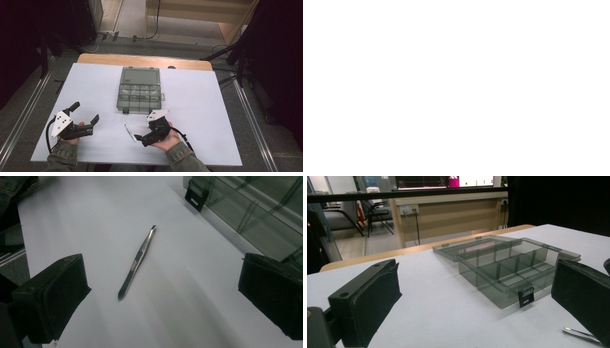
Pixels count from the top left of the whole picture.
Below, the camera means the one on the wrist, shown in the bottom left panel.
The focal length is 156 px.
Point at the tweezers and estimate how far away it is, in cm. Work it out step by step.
Pixel: (138, 262)
Edge pixels: (118, 300), (154, 225)
Size in the image = sqrt((154 - 118)^2 + (300 - 225)^2) = 83 px
Real size ≈ 9.1 cm
Depth = focal length * real size / size in the image = 156 * 9.1 / 83 = 17.1 cm
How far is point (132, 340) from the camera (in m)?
0.13
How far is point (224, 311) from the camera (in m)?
0.13
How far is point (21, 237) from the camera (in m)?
0.22
